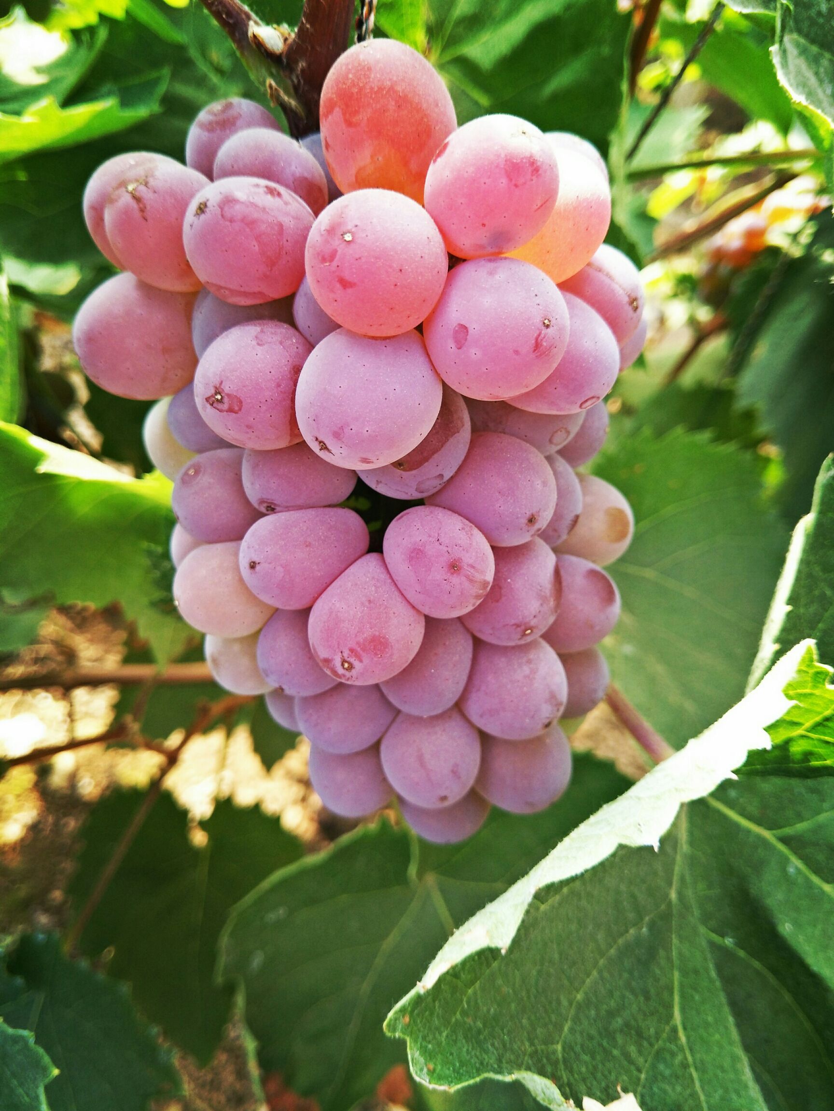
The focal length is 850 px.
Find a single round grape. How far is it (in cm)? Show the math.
Pixel: (384, 118)
Edge pixels: (382, 188), (386, 39)
Size in pixels = sqrt((386 - 382)**2 + (188 - 39)**2) = 149 px
Physical size ~ 2.2 cm
Depth = focal length * physical size / size in pixels = 850 * 2.2 / 149 = 12.6 cm
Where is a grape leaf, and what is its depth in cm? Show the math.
Pixel: (174, 904)
Edge pixels: (166, 1033), (173, 800)
Size in pixels = sqrt((173 - 166)**2 + (1033 - 800)**2) = 233 px
Physical size ~ 7.6 cm
Depth = focal length * physical size / size in pixels = 850 * 7.6 / 233 = 27.7 cm
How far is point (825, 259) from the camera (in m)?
0.248
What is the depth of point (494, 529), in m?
0.142
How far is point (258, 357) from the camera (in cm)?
13.2
